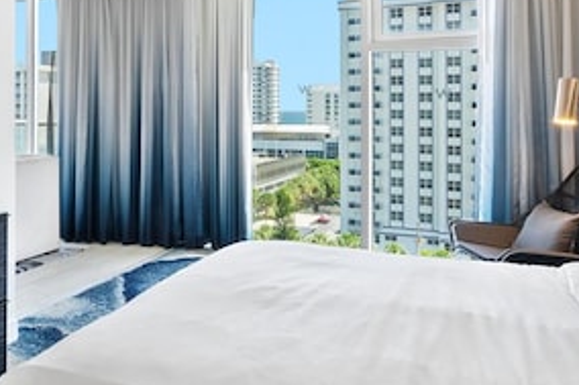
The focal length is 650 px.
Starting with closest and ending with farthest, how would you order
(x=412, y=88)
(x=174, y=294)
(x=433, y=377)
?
(x=433, y=377) → (x=174, y=294) → (x=412, y=88)

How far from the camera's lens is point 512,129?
4561 mm

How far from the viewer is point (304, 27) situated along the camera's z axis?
523cm

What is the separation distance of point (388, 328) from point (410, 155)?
10.9ft

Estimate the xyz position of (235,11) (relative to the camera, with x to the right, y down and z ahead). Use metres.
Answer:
(-0.43, -1.44, 5.10)

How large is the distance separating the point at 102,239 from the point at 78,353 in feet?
13.6

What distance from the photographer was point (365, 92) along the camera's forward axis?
16.6ft

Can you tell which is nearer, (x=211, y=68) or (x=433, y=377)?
(x=433, y=377)

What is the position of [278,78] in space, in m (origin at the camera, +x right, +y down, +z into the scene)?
(-0.10, -0.94, 5.36)

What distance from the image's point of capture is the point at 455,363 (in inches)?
65.7

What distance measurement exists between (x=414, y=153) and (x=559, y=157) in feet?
3.07

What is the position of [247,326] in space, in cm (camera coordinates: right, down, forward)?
(-12, 35, 182)

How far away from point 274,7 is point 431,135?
1.56 m

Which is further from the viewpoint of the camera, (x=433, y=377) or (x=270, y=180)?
(x=270, y=180)

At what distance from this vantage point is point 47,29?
5609 mm

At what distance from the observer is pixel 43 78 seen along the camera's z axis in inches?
222

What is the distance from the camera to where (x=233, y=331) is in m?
1.78

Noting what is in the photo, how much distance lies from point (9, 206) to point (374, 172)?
2.88 meters

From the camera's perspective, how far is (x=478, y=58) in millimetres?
4745

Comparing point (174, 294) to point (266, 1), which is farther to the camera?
point (266, 1)

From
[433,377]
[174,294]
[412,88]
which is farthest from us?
[412,88]

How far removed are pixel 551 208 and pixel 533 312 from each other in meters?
2.26

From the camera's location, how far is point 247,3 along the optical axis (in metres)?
5.08
